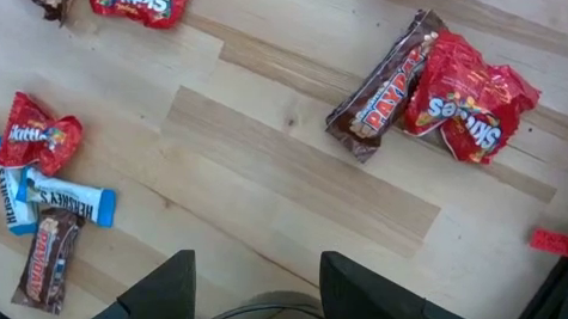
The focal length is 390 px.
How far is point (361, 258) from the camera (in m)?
0.295
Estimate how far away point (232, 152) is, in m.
0.309
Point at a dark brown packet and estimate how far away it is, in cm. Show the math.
Pixel: (40, 292)
Edge pixels: (35, 307), (62, 209)
Size in pixels = √((62 - 35)² + (307 - 209)²) = 102 px
True size ≈ 9.4 cm
Distance from the camera = focal length · true size / size in pixels = 390 · 9.4 / 102 = 35.9 cm
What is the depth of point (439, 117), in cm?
24.9
